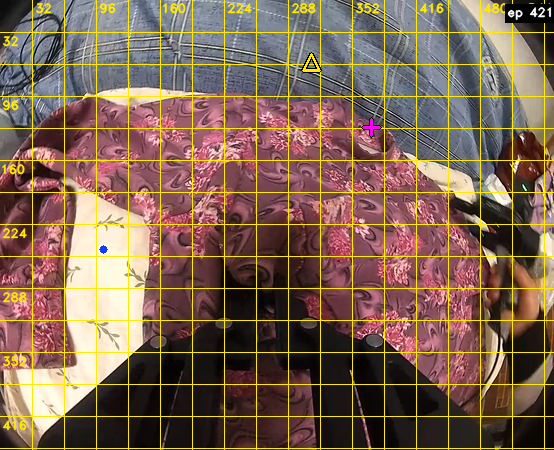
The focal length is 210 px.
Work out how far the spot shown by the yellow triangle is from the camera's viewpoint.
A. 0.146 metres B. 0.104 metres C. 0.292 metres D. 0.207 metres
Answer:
D
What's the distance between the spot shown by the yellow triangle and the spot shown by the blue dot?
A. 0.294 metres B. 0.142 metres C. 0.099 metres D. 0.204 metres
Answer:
A
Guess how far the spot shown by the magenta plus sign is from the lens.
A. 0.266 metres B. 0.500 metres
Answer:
A
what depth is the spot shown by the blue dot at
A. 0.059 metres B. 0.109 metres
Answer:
B
